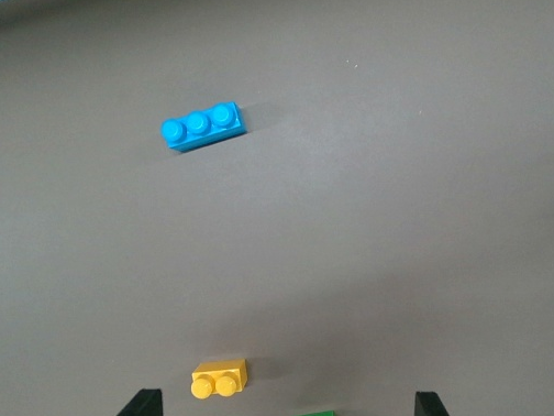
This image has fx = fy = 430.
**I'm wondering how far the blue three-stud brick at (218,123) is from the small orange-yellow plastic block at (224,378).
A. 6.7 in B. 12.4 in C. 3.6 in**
B.

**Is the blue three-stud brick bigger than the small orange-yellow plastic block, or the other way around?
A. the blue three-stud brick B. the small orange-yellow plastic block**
A.

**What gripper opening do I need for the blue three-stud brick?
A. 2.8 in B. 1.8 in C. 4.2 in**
B.

